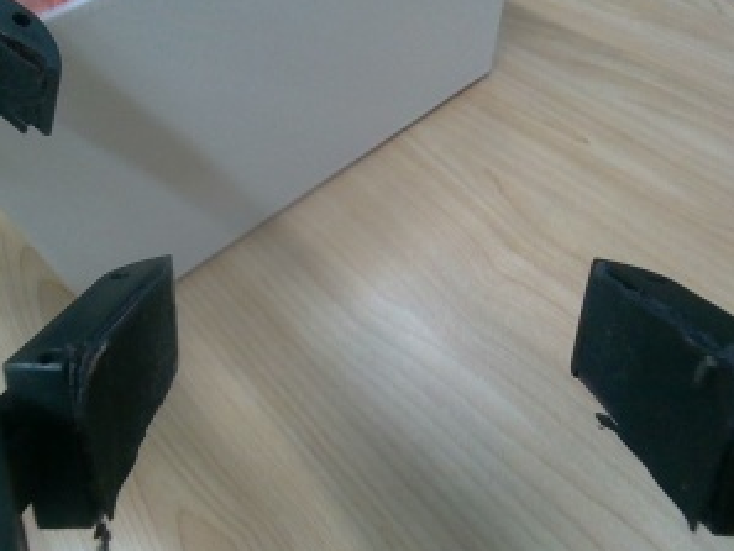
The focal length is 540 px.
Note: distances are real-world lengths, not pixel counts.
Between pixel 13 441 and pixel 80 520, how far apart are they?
1.3 cm

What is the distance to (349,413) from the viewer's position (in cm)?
22.8

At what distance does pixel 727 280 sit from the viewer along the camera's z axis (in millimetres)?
261

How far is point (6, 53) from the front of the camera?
9.5 cm

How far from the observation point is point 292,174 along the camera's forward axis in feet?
0.899

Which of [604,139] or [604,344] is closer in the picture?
[604,344]

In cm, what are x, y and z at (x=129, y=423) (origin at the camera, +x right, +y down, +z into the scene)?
(-3.4, 2.1, 7.4)

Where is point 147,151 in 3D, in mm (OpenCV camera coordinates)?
(-87, -49, 204)

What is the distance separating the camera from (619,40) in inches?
14.40

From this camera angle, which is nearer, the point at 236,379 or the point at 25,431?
the point at 25,431

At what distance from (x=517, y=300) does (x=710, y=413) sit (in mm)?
189

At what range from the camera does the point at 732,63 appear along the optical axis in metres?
0.349

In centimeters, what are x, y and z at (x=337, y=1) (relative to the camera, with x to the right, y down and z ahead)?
(-1.3, -11.5, 22.2)

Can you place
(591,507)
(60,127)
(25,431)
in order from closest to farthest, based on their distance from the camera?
(25,431), (60,127), (591,507)

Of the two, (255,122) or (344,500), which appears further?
(255,122)

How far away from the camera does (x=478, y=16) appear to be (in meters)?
0.298

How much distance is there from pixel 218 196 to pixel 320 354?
0.088 m

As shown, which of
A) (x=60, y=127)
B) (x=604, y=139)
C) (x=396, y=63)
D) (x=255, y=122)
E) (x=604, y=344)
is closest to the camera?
(x=604, y=344)

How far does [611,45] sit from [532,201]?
0.498 feet

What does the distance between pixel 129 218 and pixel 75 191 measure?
0.094 feet

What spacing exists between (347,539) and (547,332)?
0.405ft

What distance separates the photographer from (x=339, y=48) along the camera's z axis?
24.1cm

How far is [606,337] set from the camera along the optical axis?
0.088 m
